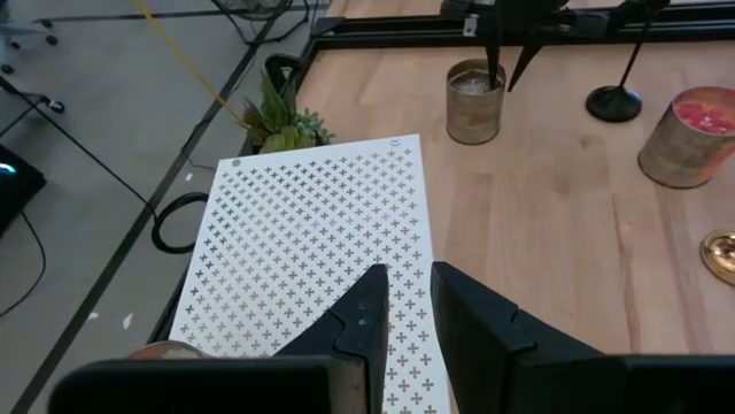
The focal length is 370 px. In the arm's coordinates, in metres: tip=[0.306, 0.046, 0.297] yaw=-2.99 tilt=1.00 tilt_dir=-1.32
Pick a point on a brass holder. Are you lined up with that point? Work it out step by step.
Brass holder: pixel (716, 265)
Where the gripper would land if it went straight down: (426, 394)
Offset right in the image: about 0.308 m
Offset up in the image: about 0.136 m
Image right, in the arm's axes = (cos(yaw), sin(yaw)) = (cos(-2.99), sin(-2.99)) = (-0.989, -0.151)
Image up, in the arm's axes = (-sin(yaw), cos(yaw)) = (0.151, -0.989)
Move = offset right * image right + offset up * image up = 0.308 * (-0.989, -0.151) + 0.136 * (0.151, -0.989) = (-0.284, -0.181) m
Target = tip + move = (0.306, 0.046) + (-0.284, -0.181) = (0.022, -0.135) m
Length of the move = sqrt((-0.284)^2 + (-0.181)^2) = 0.337 m
Lined up (within 0.02 m)? 0.337 >= 0.02, so no
